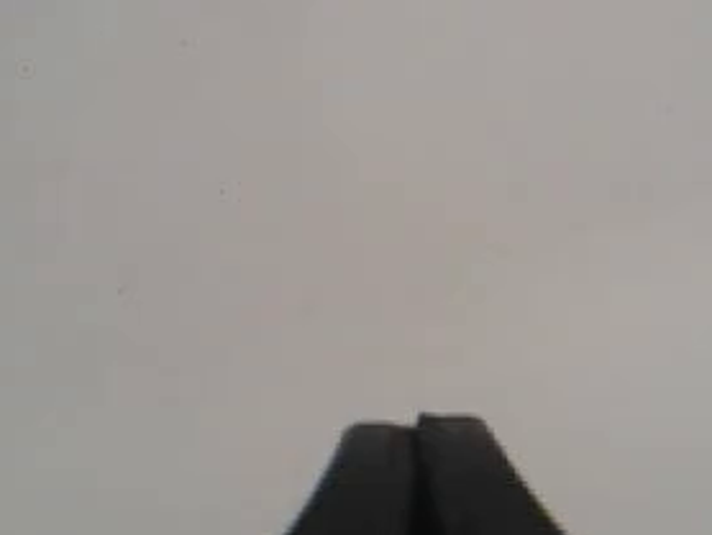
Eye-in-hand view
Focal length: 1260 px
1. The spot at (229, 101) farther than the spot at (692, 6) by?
About 2.1 in.
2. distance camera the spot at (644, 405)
The camera is 11.4 in from the spot at (644, 405).
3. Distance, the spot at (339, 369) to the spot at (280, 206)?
About 2.5 in, straight-line.
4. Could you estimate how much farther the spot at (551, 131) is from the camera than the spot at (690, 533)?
About 3.0 in.
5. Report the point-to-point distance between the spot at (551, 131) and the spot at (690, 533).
About 4.9 in.
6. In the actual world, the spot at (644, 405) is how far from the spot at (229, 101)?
The distance is about 7.0 in.
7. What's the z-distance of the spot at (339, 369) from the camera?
About 13.1 in from the camera.
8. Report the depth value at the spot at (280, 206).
It's about 14.7 in away.
